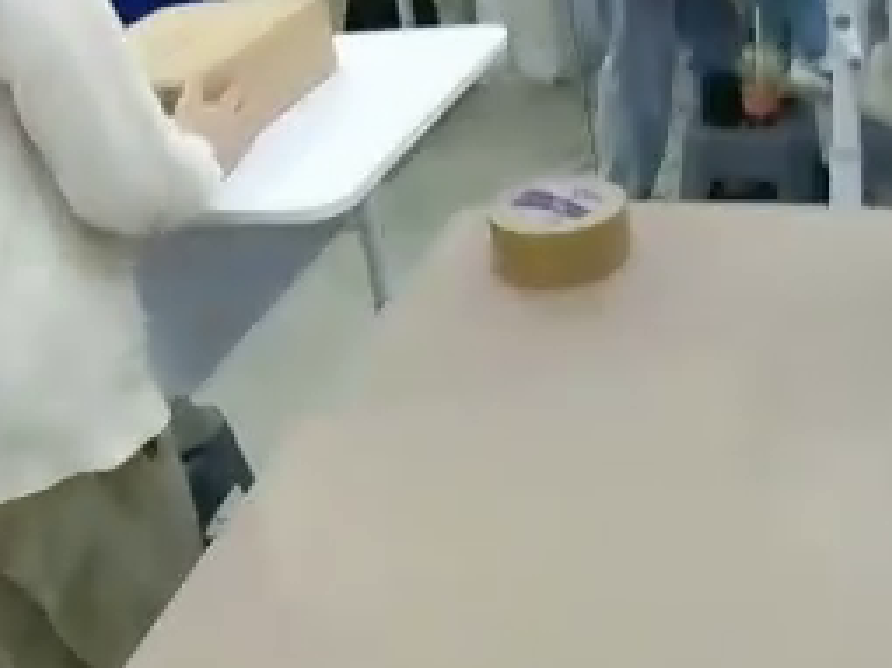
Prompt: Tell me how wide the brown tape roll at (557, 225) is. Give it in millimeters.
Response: Probably around 105 millimeters.

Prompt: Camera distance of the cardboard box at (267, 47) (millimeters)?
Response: About 1382 millimeters.

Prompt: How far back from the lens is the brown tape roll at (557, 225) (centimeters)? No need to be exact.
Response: The brown tape roll at (557, 225) sits about 95 centimeters away.

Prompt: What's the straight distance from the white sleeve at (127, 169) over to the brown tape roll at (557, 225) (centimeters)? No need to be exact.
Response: My estimate is 33 centimeters.

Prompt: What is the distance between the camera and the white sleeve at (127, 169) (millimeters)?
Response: Depth: 891 millimeters.

